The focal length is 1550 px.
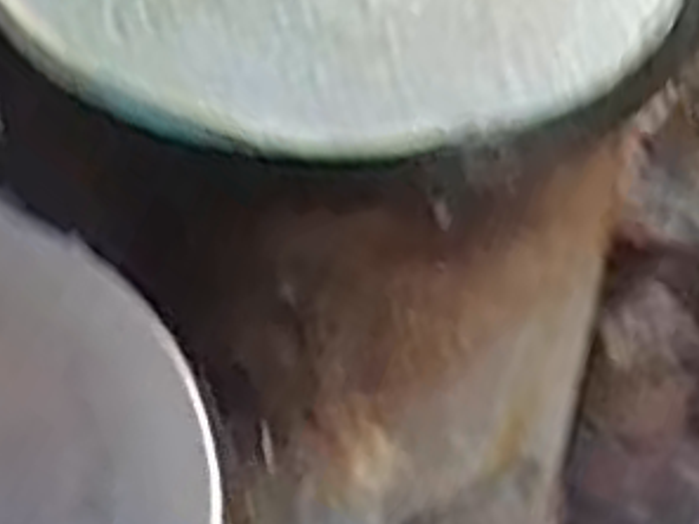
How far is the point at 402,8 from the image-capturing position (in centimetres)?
74.3

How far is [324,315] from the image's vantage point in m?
0.807

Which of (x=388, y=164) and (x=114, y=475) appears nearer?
(x=388, y=164)

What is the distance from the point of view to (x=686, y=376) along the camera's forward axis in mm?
1245

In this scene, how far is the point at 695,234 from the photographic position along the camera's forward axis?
121.9 centimetres

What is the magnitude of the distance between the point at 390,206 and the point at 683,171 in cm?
59.3

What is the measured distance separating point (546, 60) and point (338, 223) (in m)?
0.125

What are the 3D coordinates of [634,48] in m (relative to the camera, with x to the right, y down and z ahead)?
(0.133, -0.100, 0.726)

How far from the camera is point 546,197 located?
76.4cm

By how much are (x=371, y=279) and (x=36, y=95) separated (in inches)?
7.46

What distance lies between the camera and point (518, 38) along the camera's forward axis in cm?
73.5

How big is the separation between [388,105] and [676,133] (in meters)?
0.599

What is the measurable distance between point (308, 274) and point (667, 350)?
0.518 m

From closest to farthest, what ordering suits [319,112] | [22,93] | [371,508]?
[319,112] → [22,93] → [371,508]

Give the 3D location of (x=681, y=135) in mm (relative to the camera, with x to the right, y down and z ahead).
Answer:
(266, -102, 1250)

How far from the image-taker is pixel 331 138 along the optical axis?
689 millimetres

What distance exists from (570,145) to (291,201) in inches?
5.34

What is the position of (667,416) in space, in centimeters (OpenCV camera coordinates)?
(25.8, 12.5, 127.5)

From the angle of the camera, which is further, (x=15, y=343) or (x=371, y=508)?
(x=371, y=508)

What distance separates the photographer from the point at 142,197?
30.30 inches

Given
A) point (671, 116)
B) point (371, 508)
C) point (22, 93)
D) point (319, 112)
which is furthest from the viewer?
point (671, 116)

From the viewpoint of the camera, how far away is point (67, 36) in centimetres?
72.1

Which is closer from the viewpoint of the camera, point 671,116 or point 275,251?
point 275,251
